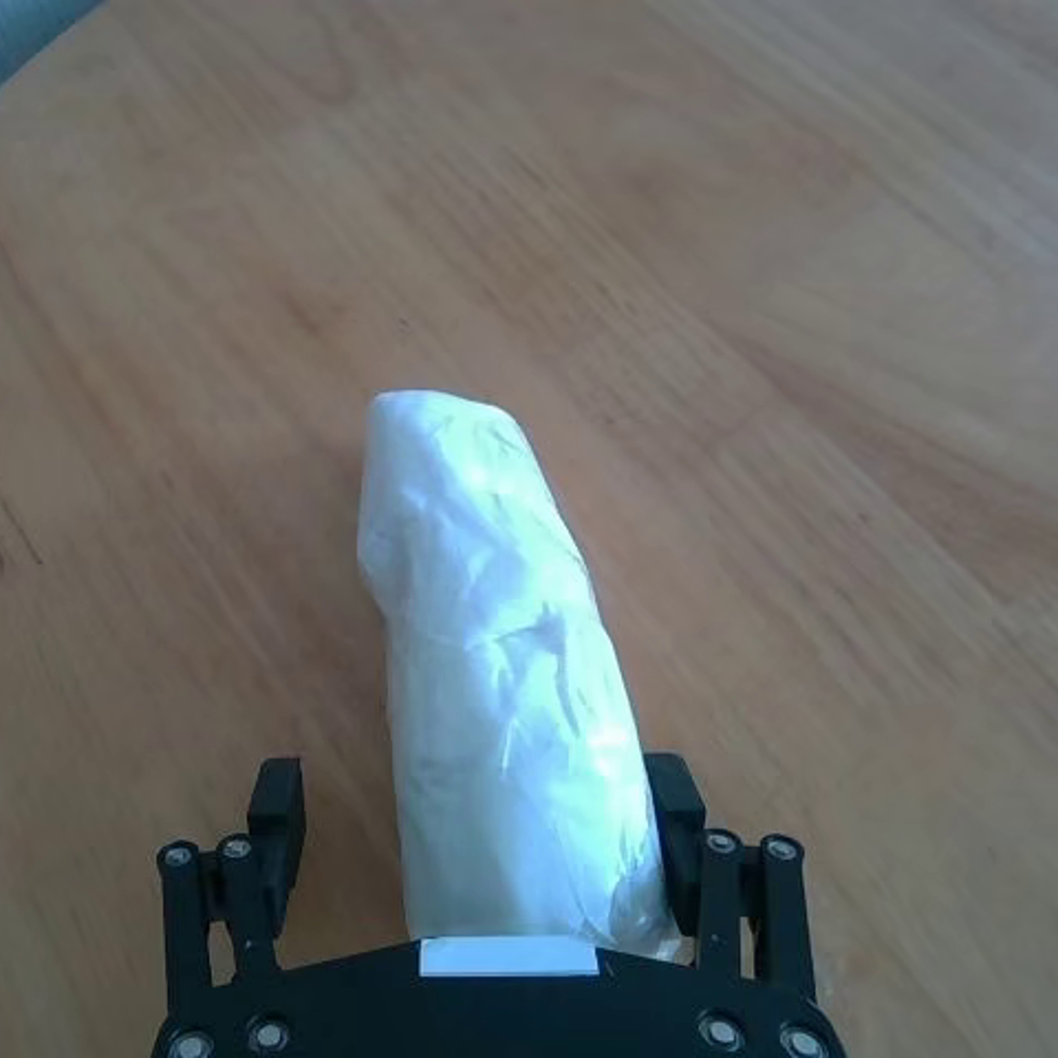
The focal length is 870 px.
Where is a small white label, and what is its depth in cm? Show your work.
Position in the image: (532, 959)
Opposite edges: (422, 956), (596, 956)
Size in the image = 596 - 422 = 174 px
Actual size ≈ 2.1 cm
Distance = focal length × actual size / size in the image = 870 × 2.1 / 174 = 10.5 cm
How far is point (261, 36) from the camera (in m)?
0.301
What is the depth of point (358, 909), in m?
0.179
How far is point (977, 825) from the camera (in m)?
0.181
